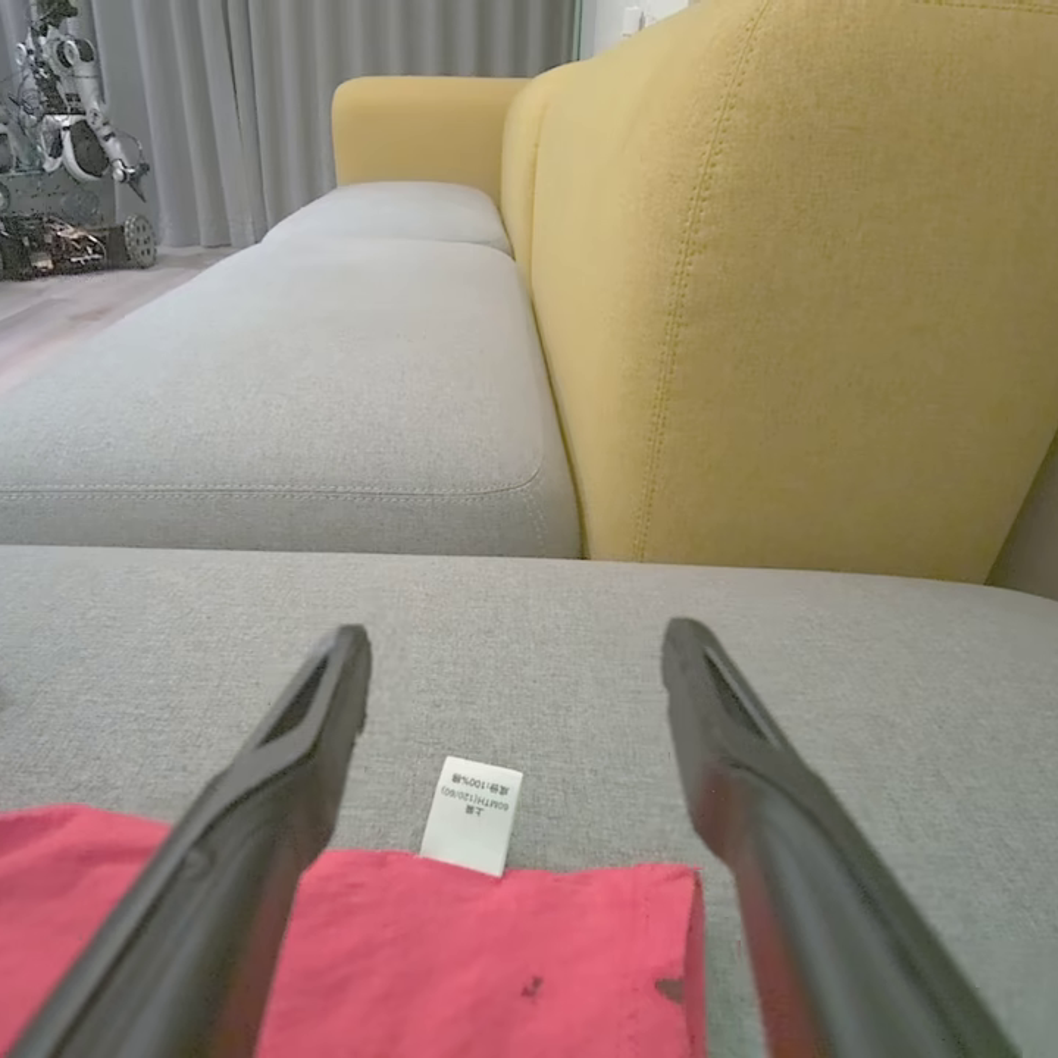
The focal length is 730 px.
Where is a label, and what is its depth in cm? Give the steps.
Position in the image: (472, 813)
Edges: (460, 866), (485, 765)
Apparent size = √((485 - 460)² + (866 - 765)²) = 104 px
True size ≈ 3.2 cm
Depth = focal length · true size / apparent size = 730 · 3.2 / 104 = 22.5 cm
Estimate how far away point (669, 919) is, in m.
0.200
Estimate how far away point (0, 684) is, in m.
0.292
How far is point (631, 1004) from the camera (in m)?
0.190
